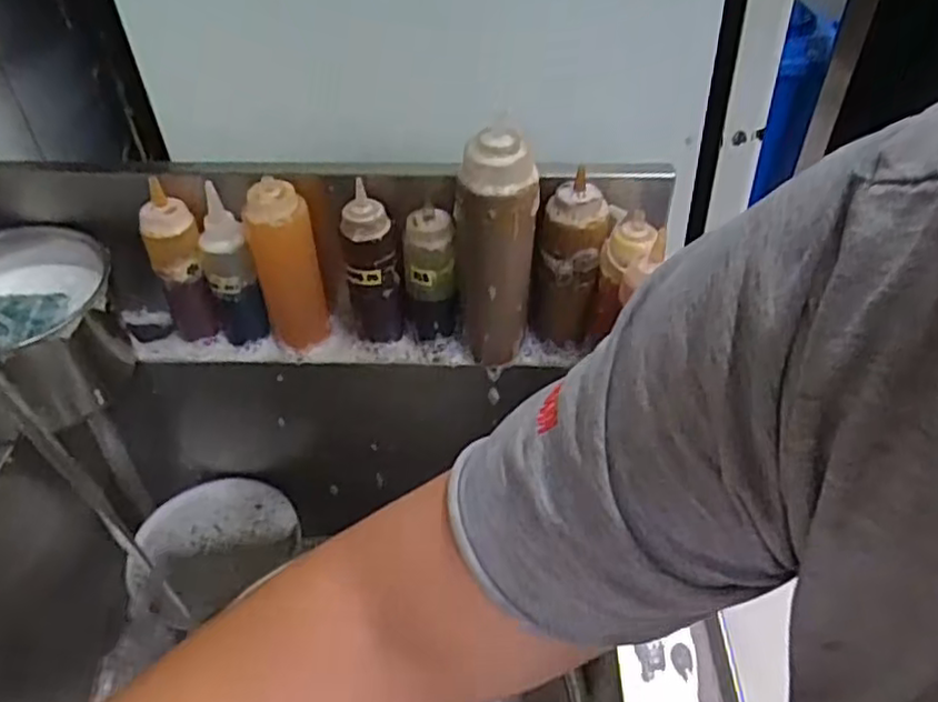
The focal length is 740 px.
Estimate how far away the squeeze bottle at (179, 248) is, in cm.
68.9
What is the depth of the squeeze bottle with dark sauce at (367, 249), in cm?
68.1
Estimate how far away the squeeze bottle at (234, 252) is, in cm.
68.4
